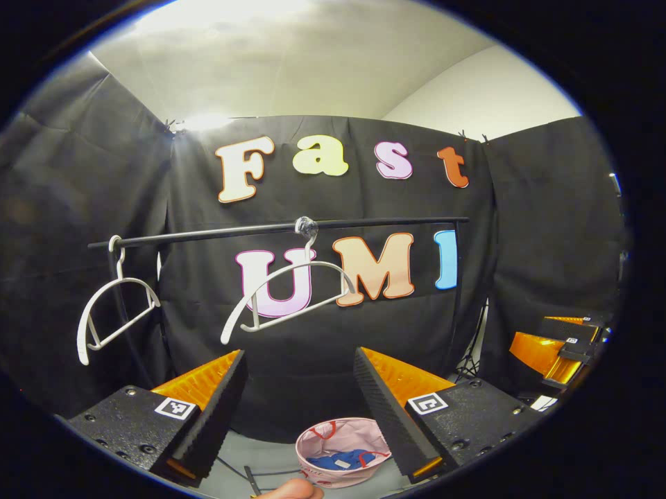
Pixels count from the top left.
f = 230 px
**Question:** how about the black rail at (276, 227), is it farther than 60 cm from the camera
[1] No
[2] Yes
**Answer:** 1

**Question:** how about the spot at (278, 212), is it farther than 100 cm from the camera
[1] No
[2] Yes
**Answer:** 1

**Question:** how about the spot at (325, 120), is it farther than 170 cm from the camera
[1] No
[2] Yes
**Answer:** 1

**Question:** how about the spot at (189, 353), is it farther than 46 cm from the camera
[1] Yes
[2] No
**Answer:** 1

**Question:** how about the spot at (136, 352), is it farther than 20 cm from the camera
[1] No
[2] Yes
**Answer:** 2

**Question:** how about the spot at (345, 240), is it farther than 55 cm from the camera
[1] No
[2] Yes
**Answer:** 2

